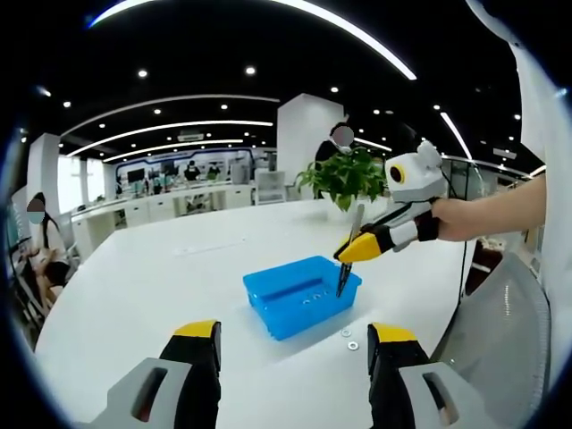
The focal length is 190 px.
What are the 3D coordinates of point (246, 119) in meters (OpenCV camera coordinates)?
(-1.301, -2.936, 4.142)

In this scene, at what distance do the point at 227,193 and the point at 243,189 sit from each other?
254mm

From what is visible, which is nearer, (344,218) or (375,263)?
(375,263)

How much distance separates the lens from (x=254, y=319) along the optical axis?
274mm

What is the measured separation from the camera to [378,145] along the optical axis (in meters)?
4.39

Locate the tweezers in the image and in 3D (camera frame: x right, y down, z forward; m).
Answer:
(344, 273), at (0.058, 0.051, 0.220)

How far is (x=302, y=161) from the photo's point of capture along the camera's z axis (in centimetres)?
304.7

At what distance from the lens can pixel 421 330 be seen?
224mm

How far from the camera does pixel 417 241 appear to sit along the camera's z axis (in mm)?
593

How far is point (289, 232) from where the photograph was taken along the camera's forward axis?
27.10 inches

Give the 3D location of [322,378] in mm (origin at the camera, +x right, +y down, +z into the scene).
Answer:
(31, 174, 173)

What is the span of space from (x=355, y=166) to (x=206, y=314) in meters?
0.70

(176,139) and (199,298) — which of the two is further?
(176,139)

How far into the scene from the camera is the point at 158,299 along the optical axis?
285 millimetres

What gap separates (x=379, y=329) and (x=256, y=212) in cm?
98.0

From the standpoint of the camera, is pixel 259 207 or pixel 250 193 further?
pixel 250 193

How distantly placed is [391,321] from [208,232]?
0.67m

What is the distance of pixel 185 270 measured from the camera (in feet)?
1.33
